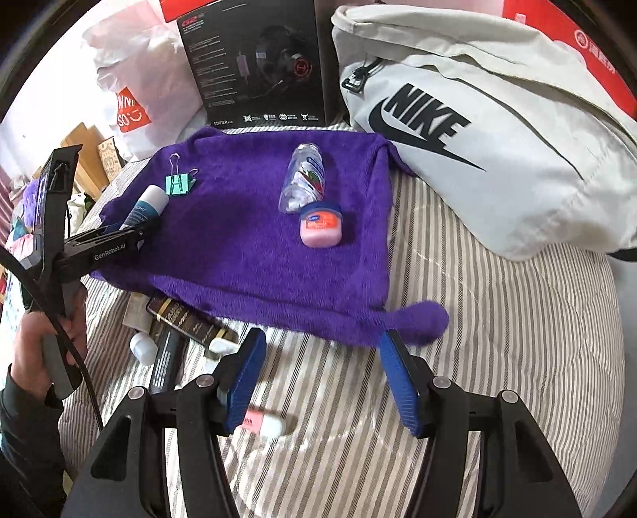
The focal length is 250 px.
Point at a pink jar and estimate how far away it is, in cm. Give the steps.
Pixel: (321, 227)
Endpoints: (300, 224), (341, 224)
Apparent size = 341 - 300 = 41 px
True size ≈ 3.4 cm
Distance = focal length × true size / apparent size = 250 × 3.4 / 41 = 20.7 cm
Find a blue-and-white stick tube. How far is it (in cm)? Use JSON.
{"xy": [145, 207], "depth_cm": 21.7}
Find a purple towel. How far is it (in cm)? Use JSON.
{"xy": [239, 247], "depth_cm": 21.1}
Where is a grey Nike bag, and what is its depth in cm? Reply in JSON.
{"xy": [498, 140], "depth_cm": 12.6}
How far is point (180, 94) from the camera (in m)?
0.268
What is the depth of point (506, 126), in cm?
11.7
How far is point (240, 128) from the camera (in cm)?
34.4
